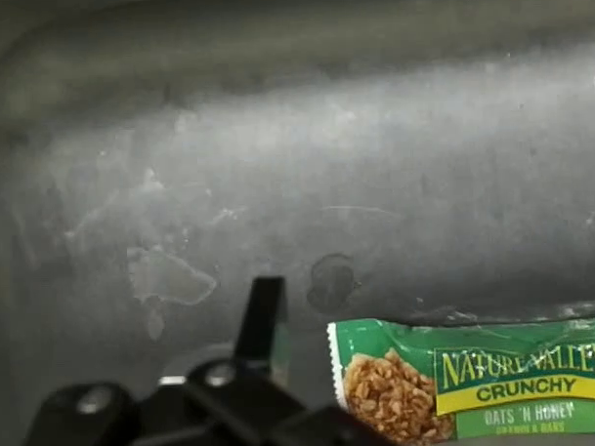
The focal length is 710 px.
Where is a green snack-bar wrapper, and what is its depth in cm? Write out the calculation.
Pixel: (440, 385)
Edges: (511, 324), (511, 433)
Span in the image = 433 - 324 = 109 px
True span ~ 4.0 cm
Depth = focal length * true span / span in the image = 710 * 4.0 / 109 = 26.1 cm
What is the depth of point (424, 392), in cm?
26.2
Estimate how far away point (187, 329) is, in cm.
28.6
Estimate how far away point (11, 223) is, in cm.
27.1
